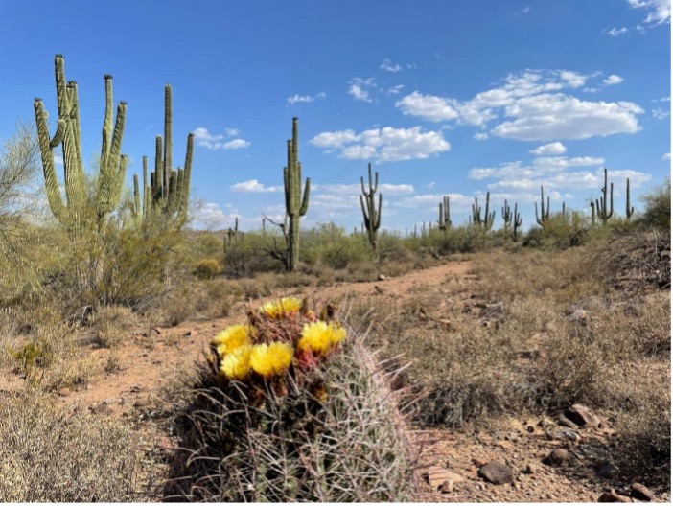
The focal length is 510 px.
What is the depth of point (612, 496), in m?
3.150
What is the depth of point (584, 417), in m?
4.340
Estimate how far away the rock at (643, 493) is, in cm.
318.2
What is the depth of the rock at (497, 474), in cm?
349.2
